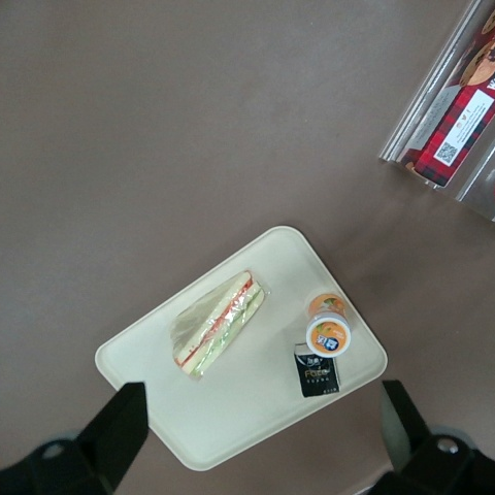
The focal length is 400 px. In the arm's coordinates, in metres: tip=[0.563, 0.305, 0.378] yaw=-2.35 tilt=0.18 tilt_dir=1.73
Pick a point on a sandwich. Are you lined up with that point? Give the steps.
Sandwich: pixel (208, 325)
Going straight down, the gripper lands at: (317, 206)
Gap right in the image ≈ -0.149 m
Gap up in the image ≈ -0.157 m
Image right, in the arm's axes = (cos(yaw), sin(yaw)) = (cos(-2.35), sin(-2.35)) = (-0.703, -0.711)
Image up, in the arm's axes = (-sin(yaw), cos(yaw)) = (0.711, -0.703)
Move = gap right × image right + gap up × image up = -0.149 × (-0.703, -0.711) + (-0.157) × (0.711, -0.703) = (-0.007, 0.216) m
Goal = tip + move = (0.563, 0.305) + (-0.007, 0.216) = (0.556, 0.521) m
Length of the move = √((-0.007)² + 0.216²) = 0.216 m
Lined up (within 0.02 m)? 0.216 ≥ 0.02, so no
